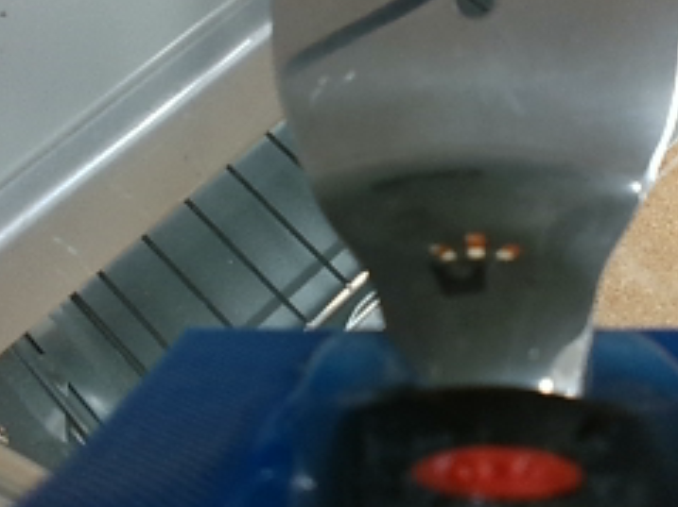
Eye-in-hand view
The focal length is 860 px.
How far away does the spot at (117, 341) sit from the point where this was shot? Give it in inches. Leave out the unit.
11.1
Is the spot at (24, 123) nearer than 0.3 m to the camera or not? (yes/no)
Yes
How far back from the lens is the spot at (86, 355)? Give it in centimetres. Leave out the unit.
28.3
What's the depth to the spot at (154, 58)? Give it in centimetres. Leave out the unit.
18.2
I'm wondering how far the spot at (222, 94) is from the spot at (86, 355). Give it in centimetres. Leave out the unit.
13.0
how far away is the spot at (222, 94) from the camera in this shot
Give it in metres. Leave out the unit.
0.186
